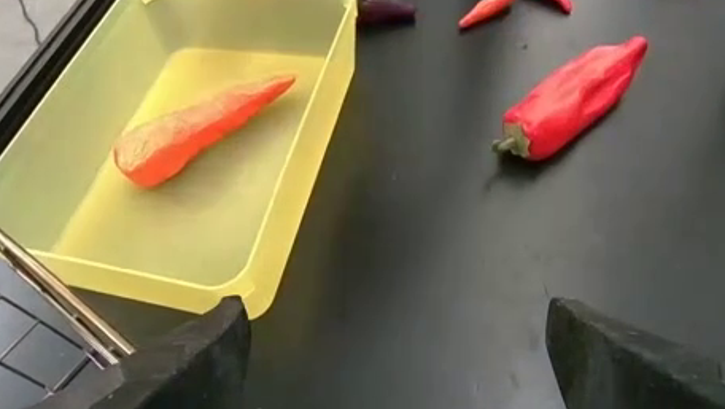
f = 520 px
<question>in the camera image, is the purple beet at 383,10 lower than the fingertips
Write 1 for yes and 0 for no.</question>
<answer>0.</answer>
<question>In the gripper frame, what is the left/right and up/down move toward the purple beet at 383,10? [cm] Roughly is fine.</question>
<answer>1 centimetre to the right, 8 centimetres up.</answer>
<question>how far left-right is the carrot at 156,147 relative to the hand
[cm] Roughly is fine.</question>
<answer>15 centimetres to the left.</answer>
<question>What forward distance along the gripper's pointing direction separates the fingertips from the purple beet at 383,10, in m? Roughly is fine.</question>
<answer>About 0.38 metres.</answer>
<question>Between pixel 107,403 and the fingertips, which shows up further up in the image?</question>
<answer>The fingertips are further up in the image.</answer>
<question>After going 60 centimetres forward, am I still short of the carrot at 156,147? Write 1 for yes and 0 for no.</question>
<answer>0</answer>
